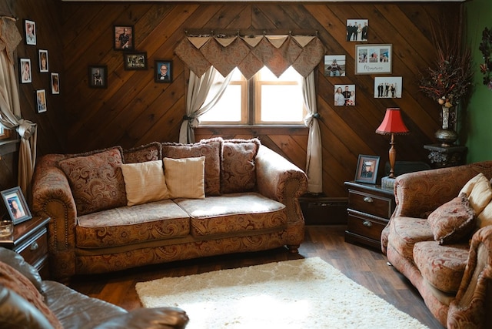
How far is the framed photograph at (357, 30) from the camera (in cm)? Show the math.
Opposite edges: (357, 19), (357, 41)
True size ≈ 21.7 cm
Apparent size = 41 - 19 = 22 px
Focal length ≈ 570 px
Distance from the camera = focal length * true size / apparent size = 570 * 21.7 / 22 = 562.2 cm
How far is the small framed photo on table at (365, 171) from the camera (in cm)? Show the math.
Opposite edges: (369, 155), (365, 183)
True size ≈ 26.1 cm
Apparent size = sqrt((369 - 365)^2 + (183 - 155)^2) = 28 px
Distance from the camera = focal length * true size / apparent size = 570 * 26.1 / 28 = 531.3 cm
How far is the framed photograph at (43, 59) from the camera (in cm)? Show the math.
Opposite edges: (43, 49), (44, 72)
True size ≈ 20.1 cm
Apparent size = sqrt((44 - 43)^2 + (72 - 49)^2) = 23 px
Distance from the camera = focal length * true size / apparent size = 570 * 20.1 / 23 = 498.1 cm
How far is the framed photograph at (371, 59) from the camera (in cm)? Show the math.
Opposite edges: (355, 59), (392, 59)
True size ≈ 35.7 cm
Apparent size = 392 - 355 = 37 px
Distance from the camera = focal length * true size / apparent size = 570 * 35.7 / 37 = 550.0 cm
